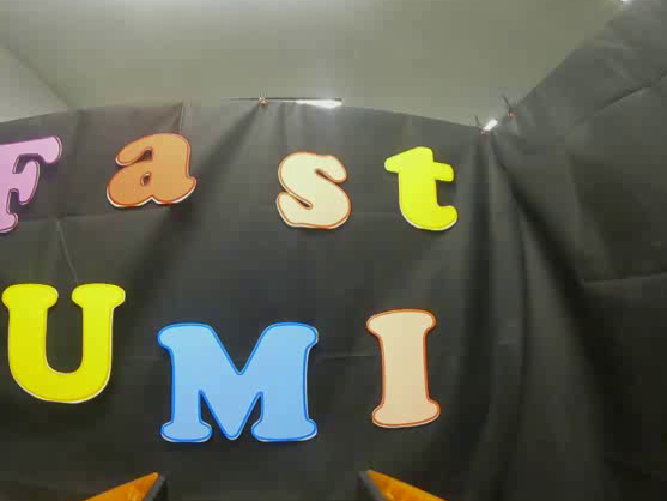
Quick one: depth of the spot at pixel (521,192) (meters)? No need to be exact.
0.95 meters
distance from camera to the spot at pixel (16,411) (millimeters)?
612 millimeters
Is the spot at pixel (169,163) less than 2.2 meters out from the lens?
yes
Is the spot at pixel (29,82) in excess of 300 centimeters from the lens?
no
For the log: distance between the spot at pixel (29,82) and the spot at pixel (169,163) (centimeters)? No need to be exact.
198 centimeters
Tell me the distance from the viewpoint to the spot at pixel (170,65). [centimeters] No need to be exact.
203 centimeters
